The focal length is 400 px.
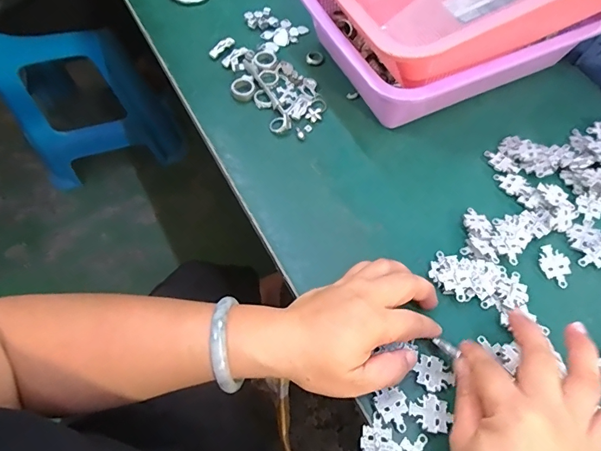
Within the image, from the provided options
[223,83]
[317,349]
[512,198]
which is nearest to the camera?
[317,349]

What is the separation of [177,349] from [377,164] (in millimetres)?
249

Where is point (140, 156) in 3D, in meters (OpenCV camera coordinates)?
(-0.464, -0.202, 1.199)

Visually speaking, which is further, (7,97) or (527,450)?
(7,97)

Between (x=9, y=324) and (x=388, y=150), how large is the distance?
0.34 meters

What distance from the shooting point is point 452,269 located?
340mm

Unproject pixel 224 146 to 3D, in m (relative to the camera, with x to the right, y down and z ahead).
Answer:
(-0.077, -0.081, 0.414)

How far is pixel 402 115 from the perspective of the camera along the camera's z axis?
0.40 meters

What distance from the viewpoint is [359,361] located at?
0.910 feet

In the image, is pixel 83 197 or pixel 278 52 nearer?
pixel 278 52

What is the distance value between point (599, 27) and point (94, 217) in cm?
123.6

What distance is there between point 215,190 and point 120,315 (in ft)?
3.32

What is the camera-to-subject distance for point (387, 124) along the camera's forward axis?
1.349 feet

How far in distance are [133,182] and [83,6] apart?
513mm

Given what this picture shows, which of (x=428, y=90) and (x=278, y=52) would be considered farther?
(x=278, y=52)

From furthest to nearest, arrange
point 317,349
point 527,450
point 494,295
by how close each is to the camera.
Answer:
point 494,295, point 317,349, point 527,450

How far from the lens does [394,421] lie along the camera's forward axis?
0.965 feet

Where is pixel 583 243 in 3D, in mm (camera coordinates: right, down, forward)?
(258, 17, 356)

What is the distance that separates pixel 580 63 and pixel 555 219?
0.24 metres

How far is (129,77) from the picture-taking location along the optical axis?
1.04 meters

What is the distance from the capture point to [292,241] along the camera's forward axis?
0.36m

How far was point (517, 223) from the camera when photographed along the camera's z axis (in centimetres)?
36.4

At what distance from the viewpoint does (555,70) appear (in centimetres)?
46.4
